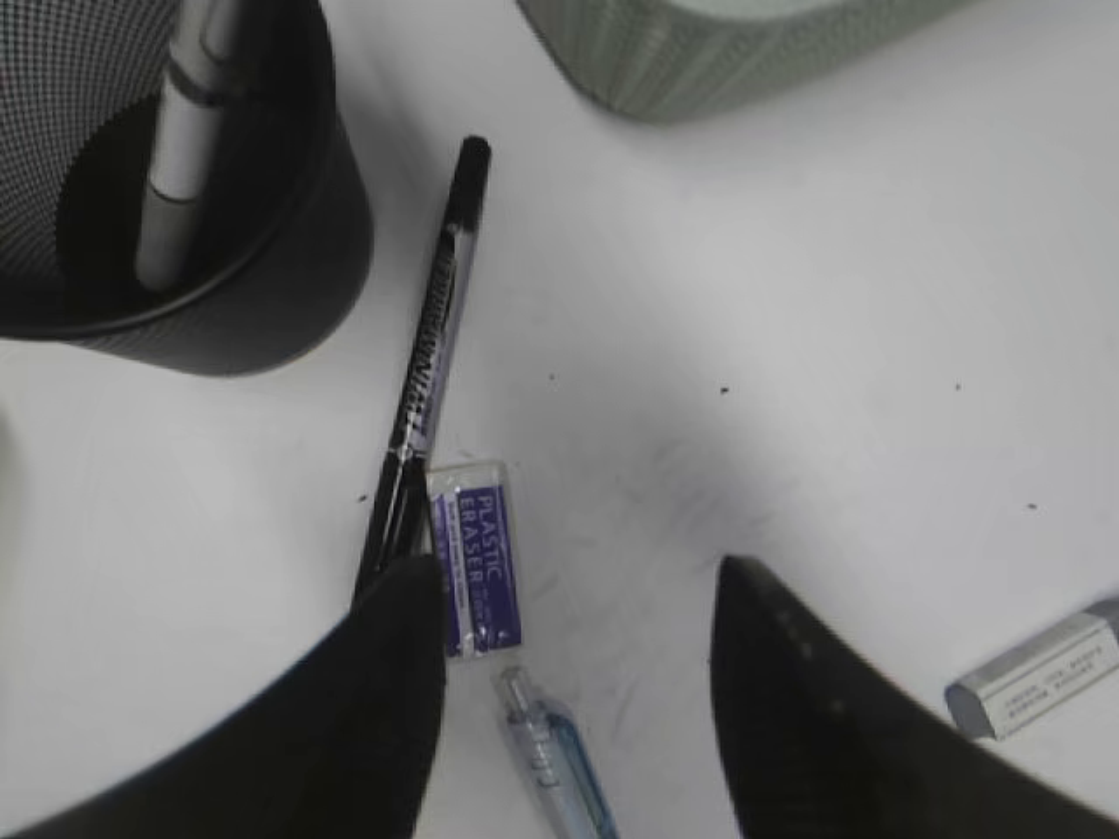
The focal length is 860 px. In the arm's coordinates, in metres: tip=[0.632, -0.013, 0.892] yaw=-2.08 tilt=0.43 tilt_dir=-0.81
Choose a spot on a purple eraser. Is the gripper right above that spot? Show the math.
Purple eraser: at (476, 556)
Going straight down, the gripper lands at: (517, 535)
Error right in the image ≈ -0.011 m
Error up in the image ≈ -0.005 m
Image right, in the arm's axes = (cos(yaw), sin(yaw)) = (cos(-2.08), sin(-2.08)) = (-0.487, -0.873)
Image up, in the arm's axes = (-sin(yaw), cos(yaw)) = (0.873, -0.487)
Move = error right × image right + error up × image up = -0.011 × (-0.487, -0.873) + (-0.005) × (0.873, -0.487) = (0.001, 0.012) m
Target = tip + move = (0.632, -0.013) + (0.001, 0.012) = (0.633, -0.001) m
Distance to move = √(0.001² + 0.012²) = 0.012 m
Lined up (within 0.02 m)? 0.012 < 0.02, so yes
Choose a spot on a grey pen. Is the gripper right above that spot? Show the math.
Grey pen: at (177, 158)
Going straight down, the gripper lands at: (517, 535)
Error right in the image ≈ -0.070 m
Error up in the image ≈ 0.080 m
Image right, in the arm's axes = (cos(yaw), sin(yaw)) = (cos(-2.08), sin(-2.08)) = (-0.487, -0.873)
Image up, in the arm's axes = (-sin(yaw), cos(yaw)) = (0.873, -0.487)
Move = error right × image right + error up × image up = -0.070 × (-0.487, -0.873) + 0.080 × (0.873, -0.487) = (0.104, 0.022) m
Target = tip + move = (0.632, -0.013) + (0.104, 0.022) = (0.736, 0.009) m
Distance to move = √(0.104² + 0.022²) = 0.106 m
Lined up (within 0.02 m)? 0.106 ≥ 0.02, so no
